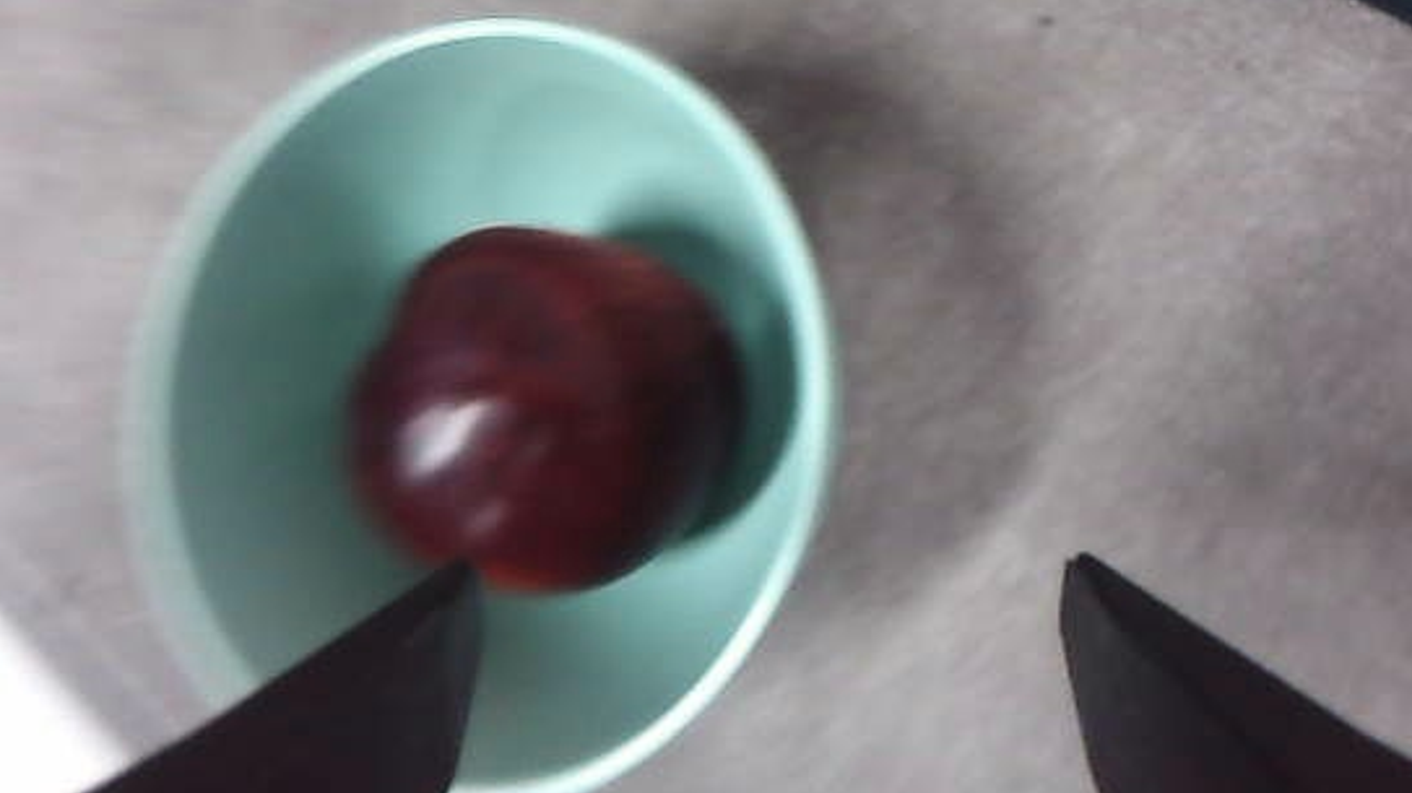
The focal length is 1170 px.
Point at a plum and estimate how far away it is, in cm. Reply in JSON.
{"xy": [544, 406], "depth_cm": 17.4}
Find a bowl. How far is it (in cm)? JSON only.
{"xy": [224, 295], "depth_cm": 20.9}
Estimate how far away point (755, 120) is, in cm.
23.0
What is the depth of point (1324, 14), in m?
0.199
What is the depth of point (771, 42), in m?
0.230
